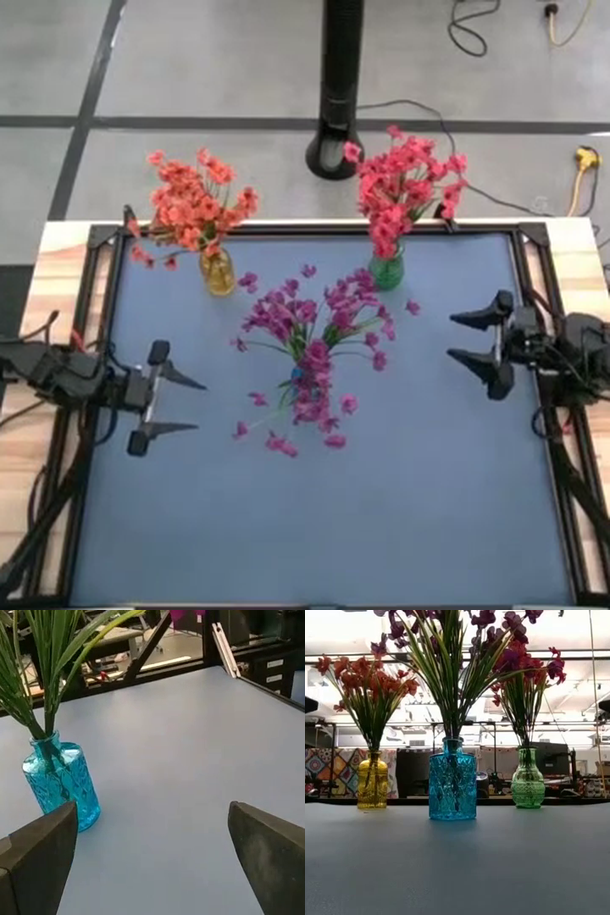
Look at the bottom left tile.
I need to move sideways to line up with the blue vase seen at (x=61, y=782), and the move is 0.079 m left.
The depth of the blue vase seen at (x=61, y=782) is 0.274 m.
